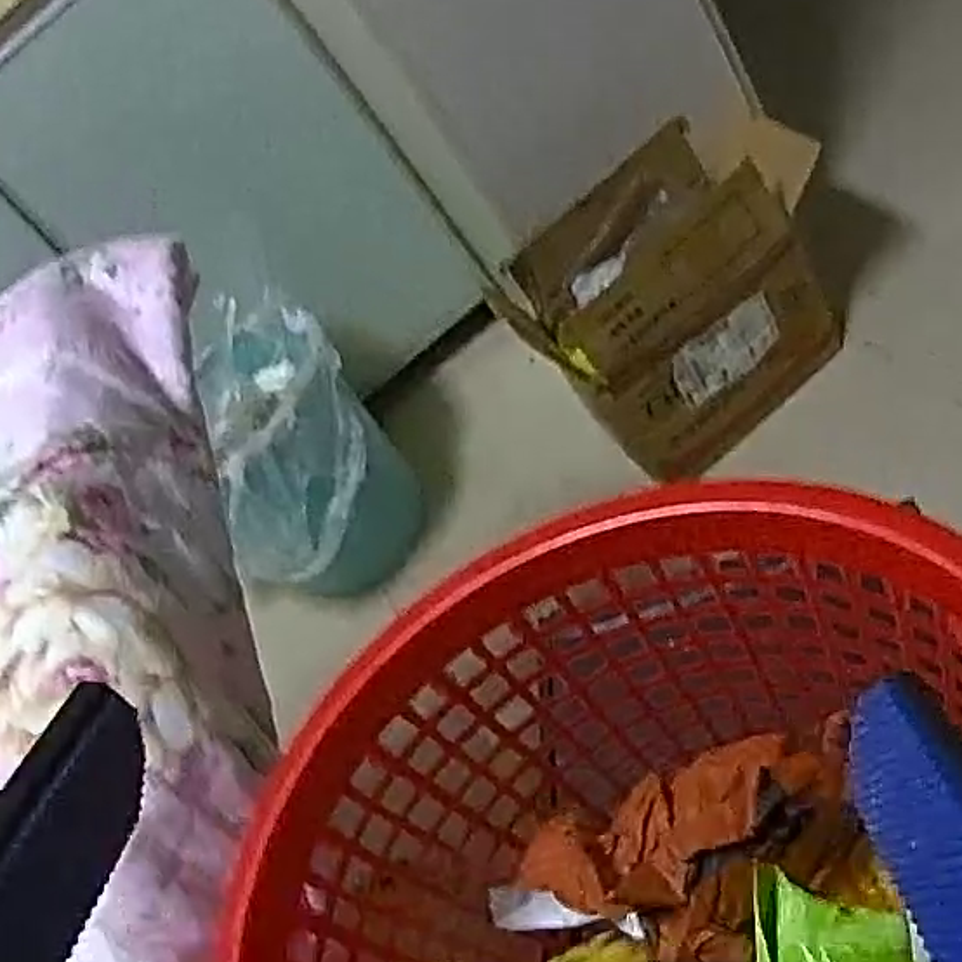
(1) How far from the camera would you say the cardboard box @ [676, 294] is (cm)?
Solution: 100.7 cm.
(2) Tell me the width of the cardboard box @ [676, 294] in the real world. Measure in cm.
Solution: 31.0 cm.
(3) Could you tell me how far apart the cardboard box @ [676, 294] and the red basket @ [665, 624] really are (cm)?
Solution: 77.1 cm.
